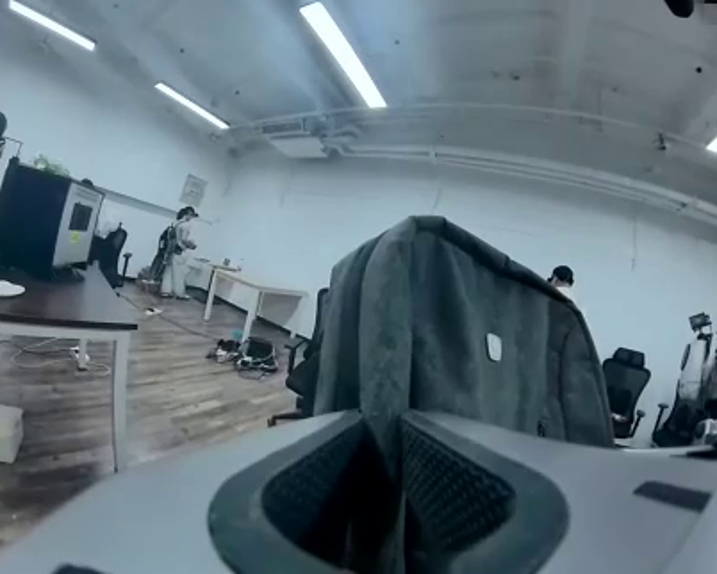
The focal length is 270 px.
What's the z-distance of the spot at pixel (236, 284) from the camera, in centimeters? 498.9 centimeters
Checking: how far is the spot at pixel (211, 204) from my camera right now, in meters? 5.166 meters
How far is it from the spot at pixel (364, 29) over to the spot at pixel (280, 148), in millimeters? 2456 millimeters
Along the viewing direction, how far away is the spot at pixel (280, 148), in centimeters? 418.4 centimeters
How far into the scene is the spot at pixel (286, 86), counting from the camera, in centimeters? 320.3 centimeters
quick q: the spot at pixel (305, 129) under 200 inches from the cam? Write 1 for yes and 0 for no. 1
